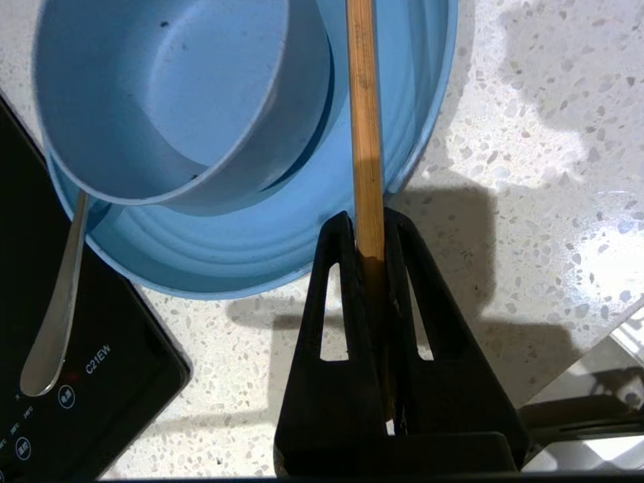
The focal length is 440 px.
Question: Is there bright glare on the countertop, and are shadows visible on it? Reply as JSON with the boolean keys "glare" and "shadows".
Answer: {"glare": true, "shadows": true}

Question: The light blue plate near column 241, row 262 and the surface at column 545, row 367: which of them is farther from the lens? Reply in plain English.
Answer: Farther: the light blue plate near column 241, row 262

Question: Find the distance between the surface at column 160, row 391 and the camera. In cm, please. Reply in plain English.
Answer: It's roughly 22.0 cm from the lens.

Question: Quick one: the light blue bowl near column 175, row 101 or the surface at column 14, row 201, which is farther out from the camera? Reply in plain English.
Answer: The surface at column 14, row 201.

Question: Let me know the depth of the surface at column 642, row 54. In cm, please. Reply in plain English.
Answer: About 14.6 cm.

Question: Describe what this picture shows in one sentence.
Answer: A black gripper holds a wooden stick over a speckled white countertop, next to a light blue bowl on a light blue plate and a black panel with a metal utensil handle lying across it.

